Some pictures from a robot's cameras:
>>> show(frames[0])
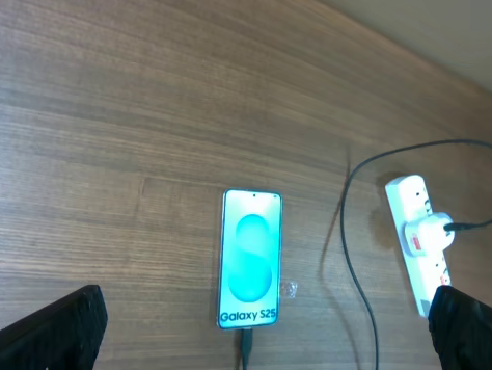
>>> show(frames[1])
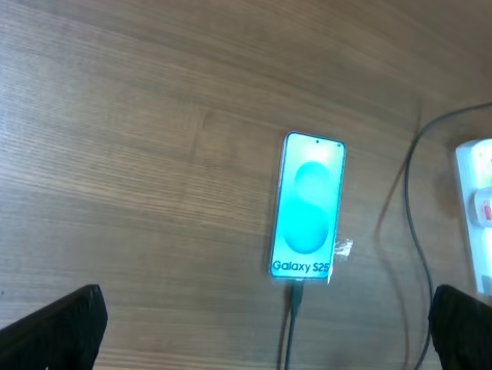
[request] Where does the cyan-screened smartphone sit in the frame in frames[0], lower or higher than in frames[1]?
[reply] lower
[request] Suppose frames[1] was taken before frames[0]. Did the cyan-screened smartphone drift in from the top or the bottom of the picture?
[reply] the top
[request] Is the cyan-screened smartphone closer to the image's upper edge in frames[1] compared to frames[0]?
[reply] yes
